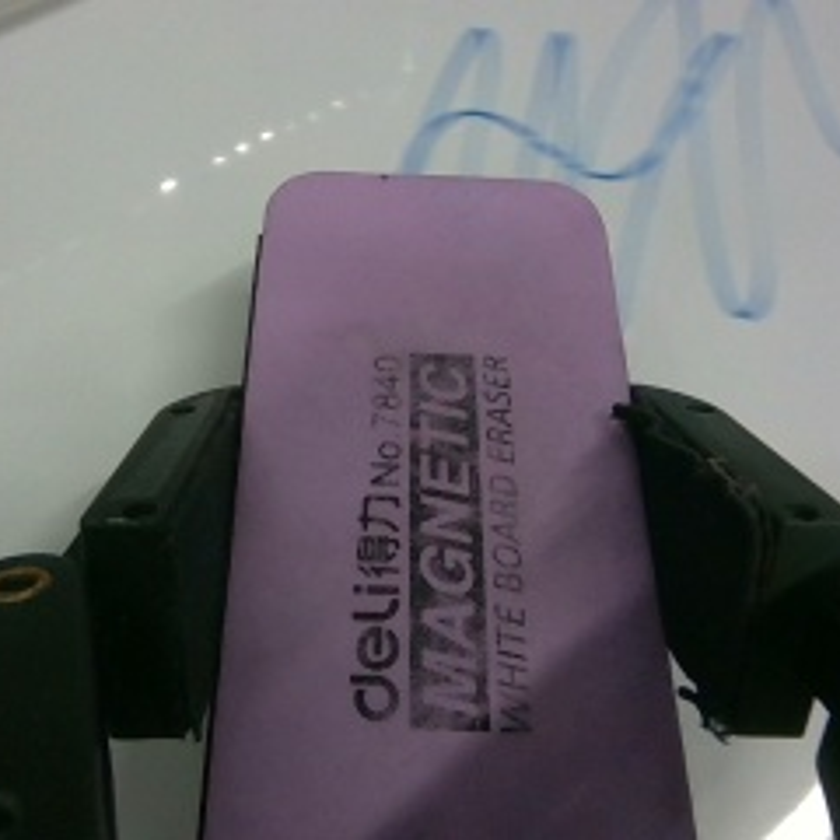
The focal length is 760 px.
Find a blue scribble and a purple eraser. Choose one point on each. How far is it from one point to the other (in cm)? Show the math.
Blue scribble: at (558, 131), depth ≈ 15.9 cm
Purple eraser: at (446, 701), depth ≈ 7.5 cm
Gap in the image plane ≈ 9.4 cm
Depth gap = 15.9 - 7.5 = 8.4 cm
Straight-line distance = √(gap in the image plane² + depth gap²) = √(9.4² + 8.4²) = 12.6 cm
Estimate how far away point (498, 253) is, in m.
0.10
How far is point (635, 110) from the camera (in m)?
0.16
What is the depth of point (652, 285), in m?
0.14
